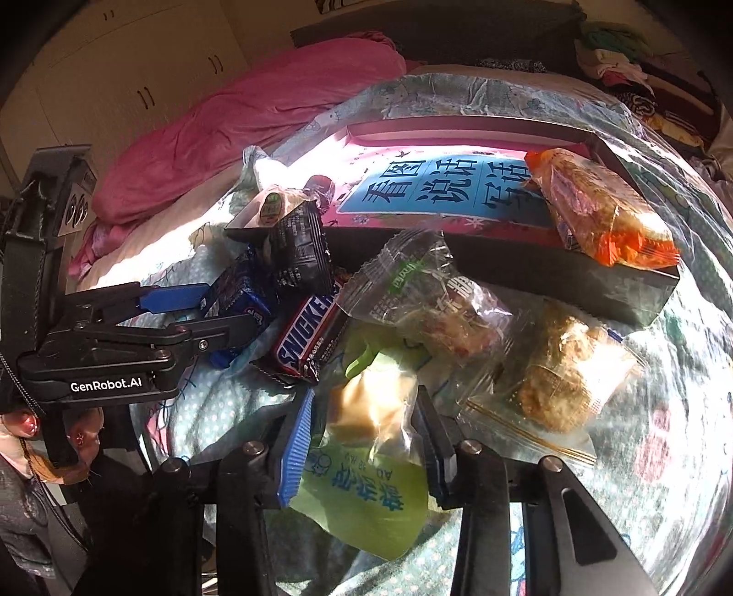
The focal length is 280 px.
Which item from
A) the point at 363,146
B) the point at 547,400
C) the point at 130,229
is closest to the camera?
the point at 547,400

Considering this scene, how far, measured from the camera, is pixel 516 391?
10.2 centimetres

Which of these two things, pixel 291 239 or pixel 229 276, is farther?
pixel 229 276

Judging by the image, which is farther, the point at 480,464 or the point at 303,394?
the point at 303,394

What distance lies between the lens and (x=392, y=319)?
114 millimetres

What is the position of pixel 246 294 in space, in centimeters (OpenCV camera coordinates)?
(-6.4, -1.4, 14.4)

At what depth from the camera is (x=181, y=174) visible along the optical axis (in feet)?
1.554

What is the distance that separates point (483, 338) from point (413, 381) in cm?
3.4

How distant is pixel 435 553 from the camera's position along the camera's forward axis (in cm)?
8.0

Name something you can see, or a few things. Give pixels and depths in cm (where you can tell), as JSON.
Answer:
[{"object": "pale yellow sweet", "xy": [367, 436], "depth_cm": 9.8}, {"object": "orange-wrapped wafer pack", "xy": [600, 216]}]

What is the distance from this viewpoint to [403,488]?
0.291 ft

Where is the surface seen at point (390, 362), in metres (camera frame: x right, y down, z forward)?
(0.012, 0.019, 0.125)

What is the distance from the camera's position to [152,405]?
0.172m

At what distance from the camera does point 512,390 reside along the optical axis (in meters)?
0.105

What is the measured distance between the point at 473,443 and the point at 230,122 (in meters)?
0.718

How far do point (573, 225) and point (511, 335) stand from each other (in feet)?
0.200

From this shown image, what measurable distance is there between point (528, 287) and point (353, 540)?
5.41 inches

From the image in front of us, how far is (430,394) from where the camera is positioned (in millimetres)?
121
